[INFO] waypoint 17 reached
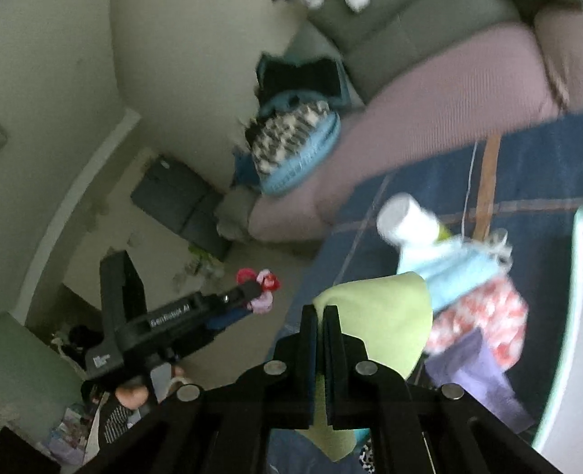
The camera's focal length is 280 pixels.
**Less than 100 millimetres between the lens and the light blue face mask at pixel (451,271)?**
No

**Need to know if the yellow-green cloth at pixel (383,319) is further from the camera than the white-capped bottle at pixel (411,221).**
No

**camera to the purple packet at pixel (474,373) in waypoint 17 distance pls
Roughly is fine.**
161 millimetres

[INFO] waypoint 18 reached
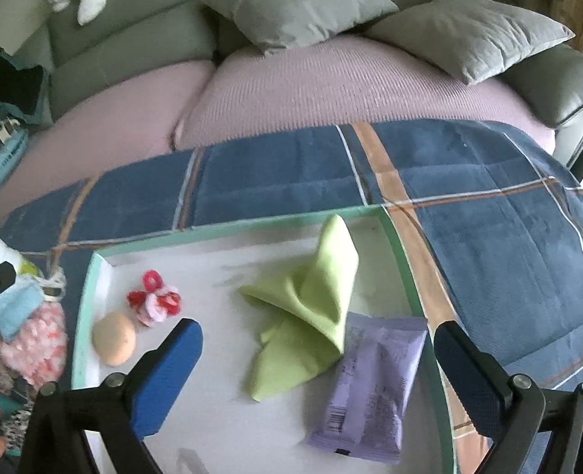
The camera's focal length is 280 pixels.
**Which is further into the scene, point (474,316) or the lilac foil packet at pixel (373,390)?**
Point (474,316)

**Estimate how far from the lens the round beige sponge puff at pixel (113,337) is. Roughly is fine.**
198 millimetres

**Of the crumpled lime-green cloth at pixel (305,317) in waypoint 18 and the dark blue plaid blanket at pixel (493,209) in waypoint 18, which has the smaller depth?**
The crumpled lime-green cloth

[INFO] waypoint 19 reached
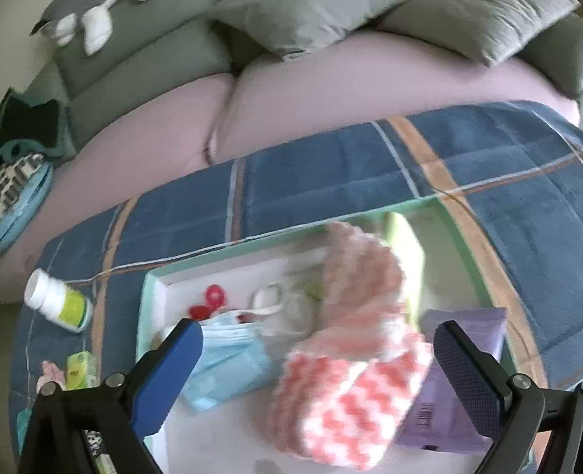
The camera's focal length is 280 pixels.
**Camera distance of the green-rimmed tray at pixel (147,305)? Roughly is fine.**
244 millimetres

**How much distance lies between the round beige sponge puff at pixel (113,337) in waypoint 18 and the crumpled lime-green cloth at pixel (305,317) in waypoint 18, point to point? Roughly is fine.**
173 millimetres

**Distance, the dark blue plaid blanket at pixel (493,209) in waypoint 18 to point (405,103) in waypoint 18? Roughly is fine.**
244 millimetres

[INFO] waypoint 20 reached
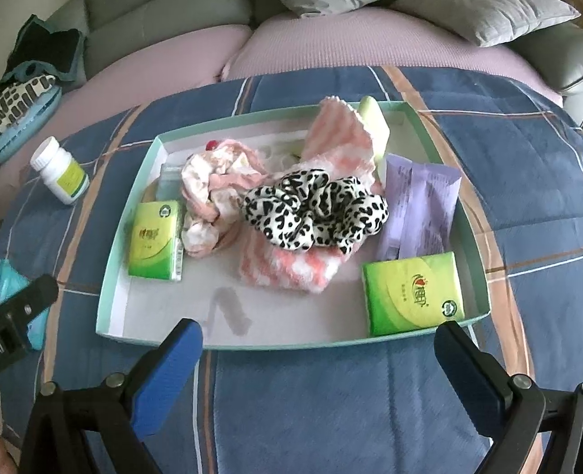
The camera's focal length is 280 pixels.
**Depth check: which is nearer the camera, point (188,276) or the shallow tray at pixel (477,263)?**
The shallow tray at pixel (477,263)

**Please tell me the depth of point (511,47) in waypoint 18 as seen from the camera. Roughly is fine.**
311 millimetres

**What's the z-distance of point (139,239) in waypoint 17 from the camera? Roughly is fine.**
4042 millimetres

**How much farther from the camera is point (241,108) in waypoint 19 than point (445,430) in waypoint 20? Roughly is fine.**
361 millimetres

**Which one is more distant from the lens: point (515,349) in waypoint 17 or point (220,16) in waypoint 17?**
Point (220,16) in waypoint 17

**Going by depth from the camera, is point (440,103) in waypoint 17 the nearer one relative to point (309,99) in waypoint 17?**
Yes

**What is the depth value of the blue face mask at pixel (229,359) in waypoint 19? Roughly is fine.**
188 millimetres

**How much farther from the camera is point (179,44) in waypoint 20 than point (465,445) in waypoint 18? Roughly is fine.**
513 millimetres

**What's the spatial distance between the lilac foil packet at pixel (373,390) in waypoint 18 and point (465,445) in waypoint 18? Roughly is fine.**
91 millimetres

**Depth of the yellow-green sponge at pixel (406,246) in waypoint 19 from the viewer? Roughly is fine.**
185 millimetres

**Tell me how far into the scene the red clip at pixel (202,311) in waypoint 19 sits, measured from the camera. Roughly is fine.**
225 millimetres

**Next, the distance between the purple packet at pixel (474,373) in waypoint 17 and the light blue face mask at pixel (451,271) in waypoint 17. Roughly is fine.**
94 millimetres

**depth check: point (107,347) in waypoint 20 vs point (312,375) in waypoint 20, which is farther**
Point (107,347) in waypoint 20

